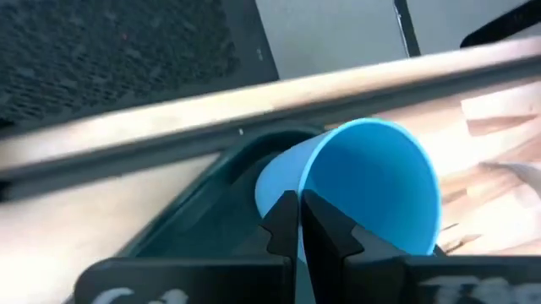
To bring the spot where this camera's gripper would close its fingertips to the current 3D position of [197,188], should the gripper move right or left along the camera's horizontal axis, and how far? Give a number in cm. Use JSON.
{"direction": "left", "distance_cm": 6.5}

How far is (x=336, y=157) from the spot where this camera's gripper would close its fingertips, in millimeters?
68

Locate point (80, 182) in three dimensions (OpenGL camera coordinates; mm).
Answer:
(-132, -19, -187)

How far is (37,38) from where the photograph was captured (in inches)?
16.30

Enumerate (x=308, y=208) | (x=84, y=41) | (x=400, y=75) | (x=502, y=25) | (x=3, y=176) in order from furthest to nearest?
(x=84, y=41)
(x=502, y=25)
(x=400, y=75)
(x=3, y=176)
(x=308, y=208)

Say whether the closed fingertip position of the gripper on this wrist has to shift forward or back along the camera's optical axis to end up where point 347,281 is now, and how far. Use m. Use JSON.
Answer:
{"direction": "back", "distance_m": 0.052}

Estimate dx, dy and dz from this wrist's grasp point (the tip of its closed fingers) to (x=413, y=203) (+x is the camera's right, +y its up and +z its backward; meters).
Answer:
(0.062, -0.006, -0.030)

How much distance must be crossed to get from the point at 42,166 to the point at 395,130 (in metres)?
0.212

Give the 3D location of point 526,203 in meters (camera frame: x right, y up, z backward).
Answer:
(0.273, -0.053, -0.292)

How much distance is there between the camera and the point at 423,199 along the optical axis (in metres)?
0.135

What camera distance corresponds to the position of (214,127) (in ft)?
0.660

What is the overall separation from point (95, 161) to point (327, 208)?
170 mm

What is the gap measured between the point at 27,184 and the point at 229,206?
0.130 m

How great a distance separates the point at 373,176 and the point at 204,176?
0.379ft

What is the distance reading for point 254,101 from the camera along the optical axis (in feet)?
0.698

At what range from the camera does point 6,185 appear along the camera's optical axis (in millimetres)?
169

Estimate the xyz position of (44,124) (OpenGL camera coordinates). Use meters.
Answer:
(-0.152, 0.020, -0.180)

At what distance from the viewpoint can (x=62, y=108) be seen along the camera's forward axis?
1.337 ft

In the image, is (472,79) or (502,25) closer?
(472,79)

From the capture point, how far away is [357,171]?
16.6cm

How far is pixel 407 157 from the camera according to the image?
0.134 m

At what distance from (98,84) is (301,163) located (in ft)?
1.439

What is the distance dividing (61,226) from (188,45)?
37.0cm

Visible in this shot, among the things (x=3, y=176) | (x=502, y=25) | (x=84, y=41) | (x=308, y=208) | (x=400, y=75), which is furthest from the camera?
(x=84, y=41)

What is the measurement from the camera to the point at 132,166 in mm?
194

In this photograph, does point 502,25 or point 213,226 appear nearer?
point 213,226

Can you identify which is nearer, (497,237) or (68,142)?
(68,142)
